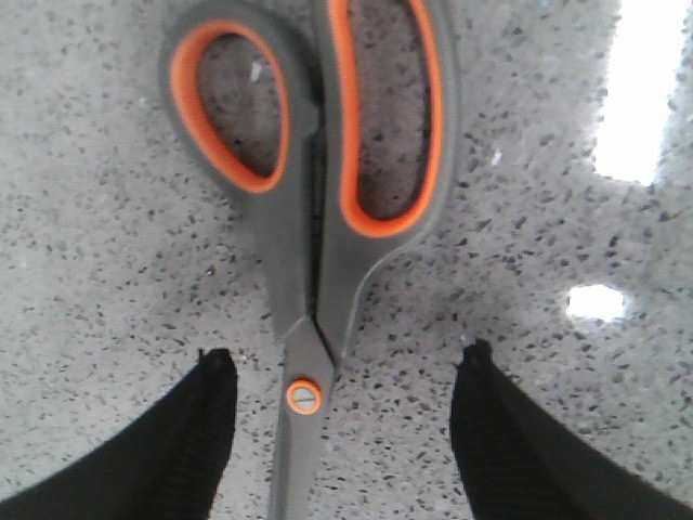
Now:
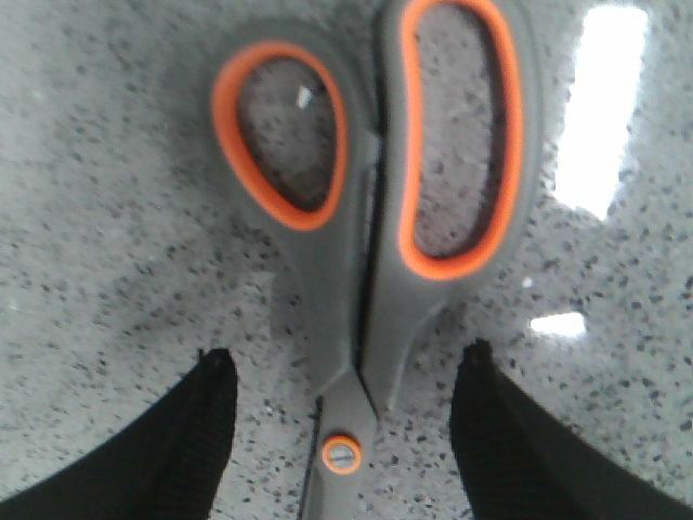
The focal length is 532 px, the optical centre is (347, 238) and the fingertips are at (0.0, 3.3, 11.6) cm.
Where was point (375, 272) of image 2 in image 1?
[323, 231]
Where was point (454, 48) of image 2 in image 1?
[385, 23]
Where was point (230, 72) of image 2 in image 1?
[185, 49]
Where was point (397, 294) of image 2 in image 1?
[343, 250]
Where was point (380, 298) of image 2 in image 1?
[327, 254]
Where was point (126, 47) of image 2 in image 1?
[100, 29]
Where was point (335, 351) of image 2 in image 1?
[293, 303]
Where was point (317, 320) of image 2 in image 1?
[275, 274]
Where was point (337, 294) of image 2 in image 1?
[291, 250]
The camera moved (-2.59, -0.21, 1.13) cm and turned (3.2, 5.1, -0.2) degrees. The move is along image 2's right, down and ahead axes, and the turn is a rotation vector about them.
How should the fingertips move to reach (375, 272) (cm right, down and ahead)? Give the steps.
In image 1: (323, 231)
Lens distortion: small
Corrected for the turn = (323, 231) rotated by (-3.2, -5.1, 0.2) degrees = (275, 261)
Shift in x = 275 - 375 = -100 px
Pixels from centre = 275 - 347 = -72 px
Depth = (focal length × move right - pixels from centre × move ahead) / shift = (532 × (-2.59) - (-72) × 1.13) / (-100) = (-1377.88 - (-81.36)) / (-100) = -1296.52 / (-100) = 13.0 cm
Right of the camera = (x - centre x) × depth / focal length = (375 - 347) × 13.0 / 532 = 0.7 cm
Down from the camera = (y - centre y) × depth / focal length = (272 - 238) × 13.0 / 532 = 0.8 cm
From the fingertips = (right, down, depth) - fingertips = (0.7, 0.8, 13.0) - (0.0, 3.3, 11.6) = (0.7, -2.5, 1.4) cm
Between the fingers? no
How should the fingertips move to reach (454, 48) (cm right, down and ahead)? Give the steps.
In image 1: (385, 23)
Lens distortion: small
Corrected for the turn = (385, 23) rotated by (-3.2, -5.1, 0.2) degrees = (338, 57)
Shift in x = 338 - 454 = -116 px
Pixels from centre = 338 - 347 = -9 px
Depth = (focal length × move right - pixels from centre × move ahead) / shift = (532 × (-2.59) - (-9) × 1.13) / (-116) = (-1377.88 - (-10.17)) / (-116) = -1367.71 / (-116) = 11.8 cm
Right of the camera = (x - centre x) × depth / focal length = (454 - 347) × 11.8 / 532 = 2.4 cm
Down from the camera = (y - centre y) × depth / focal length = (48 - 238) × 11.8 / 532 = -4.2 cm
From the fingertips = (right, down, depth) - fingertips = (2.4, -4.2, 11.8) - (0.0, 3.3, 11.6) = (2.4, -7.5, 0.2) cm
Between the fingers? no
